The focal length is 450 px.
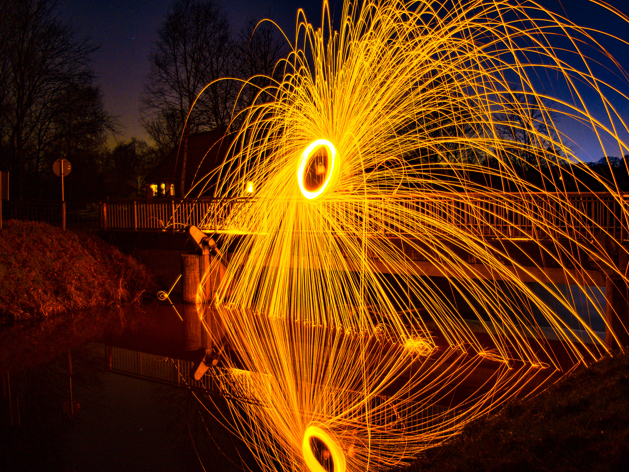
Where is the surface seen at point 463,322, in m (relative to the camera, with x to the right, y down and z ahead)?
(3.43, 1.99, 10.27)

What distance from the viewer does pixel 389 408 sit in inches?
215

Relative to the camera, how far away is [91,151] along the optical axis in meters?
31.7

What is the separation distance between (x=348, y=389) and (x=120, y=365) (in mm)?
3933

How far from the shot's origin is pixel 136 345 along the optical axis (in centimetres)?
875

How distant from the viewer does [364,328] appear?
1032 cm

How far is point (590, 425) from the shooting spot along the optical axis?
3.44 metres

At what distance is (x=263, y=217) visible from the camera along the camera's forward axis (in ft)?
35.7

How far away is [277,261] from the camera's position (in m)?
12.3

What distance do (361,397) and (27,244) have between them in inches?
439

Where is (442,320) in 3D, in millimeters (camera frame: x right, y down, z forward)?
(3450, 2287, 12072)

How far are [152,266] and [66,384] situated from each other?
881 centimetres

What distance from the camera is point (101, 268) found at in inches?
540

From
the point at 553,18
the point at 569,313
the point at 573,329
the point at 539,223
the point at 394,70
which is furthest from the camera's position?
the point at 569,313

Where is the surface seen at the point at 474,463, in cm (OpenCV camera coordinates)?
(122, 173, 340)

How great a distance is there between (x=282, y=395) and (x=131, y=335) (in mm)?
4955

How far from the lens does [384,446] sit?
445 cm

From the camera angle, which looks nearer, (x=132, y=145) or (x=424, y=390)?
(x=424, y=390)

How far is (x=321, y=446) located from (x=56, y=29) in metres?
26.7

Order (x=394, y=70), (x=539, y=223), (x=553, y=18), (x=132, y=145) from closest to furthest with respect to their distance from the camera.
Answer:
(x=553, y=18)
(x=394, y=70)
(x=539, y=223)
(x=132, y=145)

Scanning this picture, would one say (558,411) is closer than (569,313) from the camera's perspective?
Yes

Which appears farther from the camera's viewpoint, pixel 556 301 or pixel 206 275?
pixel 556 301

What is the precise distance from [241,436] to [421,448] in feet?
6.20
